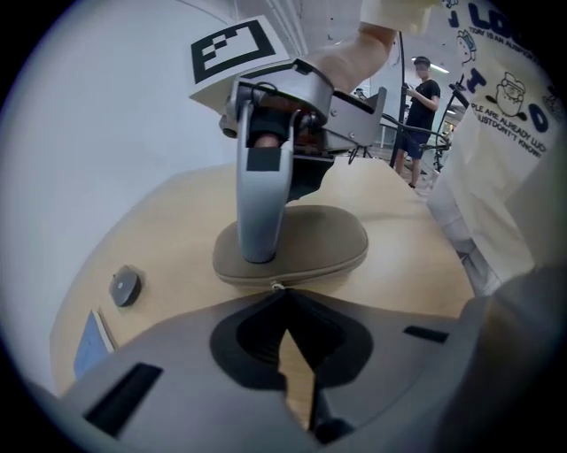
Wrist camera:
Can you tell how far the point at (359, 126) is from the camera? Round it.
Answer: 8 cm
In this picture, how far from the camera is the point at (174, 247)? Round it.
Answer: 19 cm
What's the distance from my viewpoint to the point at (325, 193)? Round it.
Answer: 25 cm
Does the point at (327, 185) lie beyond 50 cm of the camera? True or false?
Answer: False
